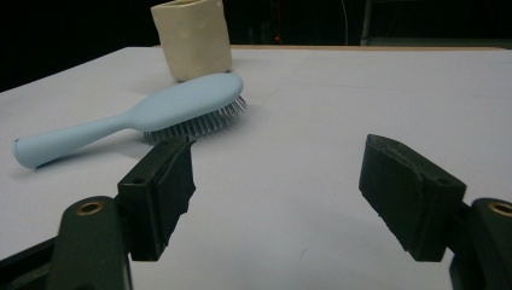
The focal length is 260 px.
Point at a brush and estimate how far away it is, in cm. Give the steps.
Pixel: (195, 106)
Edge pixels: (20, 163), (240, 93)
Apparent size = sqrt((240 - 20)^2 + (163 - 93)^2) = 231 px
Real size ≈ 21.3 cm
Distance from the camera = focal length * real size / apparent size = 260 * 21.3 / 231 = 24.0 cm
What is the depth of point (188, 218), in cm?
17.8
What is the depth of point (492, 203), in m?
0.06
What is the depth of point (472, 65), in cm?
31.9
